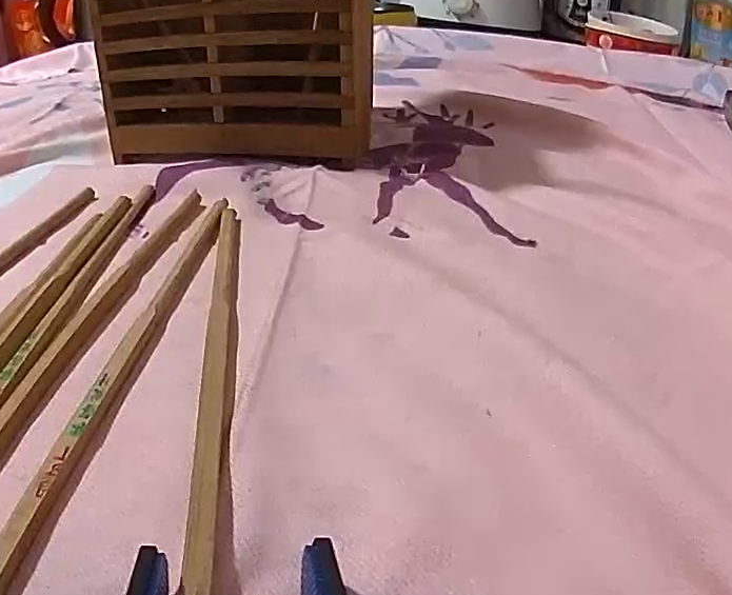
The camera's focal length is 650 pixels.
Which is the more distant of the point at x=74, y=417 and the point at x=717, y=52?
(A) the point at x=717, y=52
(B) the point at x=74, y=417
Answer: (A)
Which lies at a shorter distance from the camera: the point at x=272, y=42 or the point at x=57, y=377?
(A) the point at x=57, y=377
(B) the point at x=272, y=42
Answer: (A)
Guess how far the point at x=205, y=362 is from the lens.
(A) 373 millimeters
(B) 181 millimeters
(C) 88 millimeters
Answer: (B)
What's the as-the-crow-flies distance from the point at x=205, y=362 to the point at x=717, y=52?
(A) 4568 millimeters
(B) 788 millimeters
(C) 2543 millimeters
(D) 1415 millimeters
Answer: (B)
